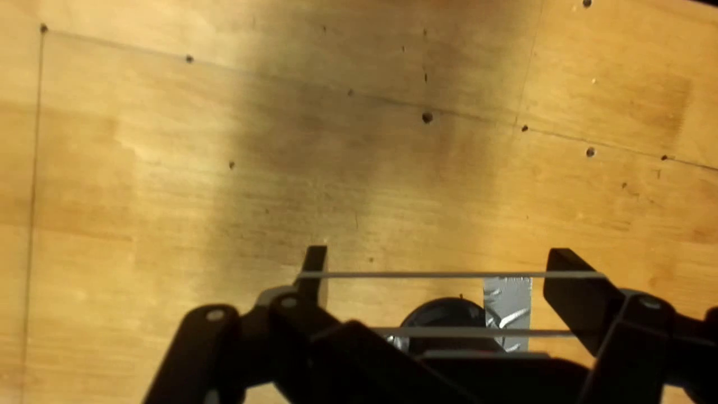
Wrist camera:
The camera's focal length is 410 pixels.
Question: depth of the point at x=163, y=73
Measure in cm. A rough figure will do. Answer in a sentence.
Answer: The point at x=163, y=73 is at a depth of 32 centimetres.

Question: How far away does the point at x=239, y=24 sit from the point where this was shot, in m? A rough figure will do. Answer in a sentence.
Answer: The point at x=239, y=24 is at a depth of 0.32 metres.

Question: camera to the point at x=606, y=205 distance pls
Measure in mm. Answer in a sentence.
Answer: The z-distance from the camera to the point at x=606, y=205 is 391 millimetres.

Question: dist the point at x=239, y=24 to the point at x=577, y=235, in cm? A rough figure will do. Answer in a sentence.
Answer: The straight-line distance between the point at x=239, y=24 and the point at x=577, y=235 is 35 centimetres.

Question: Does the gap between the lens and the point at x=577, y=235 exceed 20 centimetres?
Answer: Yep

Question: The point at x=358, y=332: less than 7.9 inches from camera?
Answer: Yep

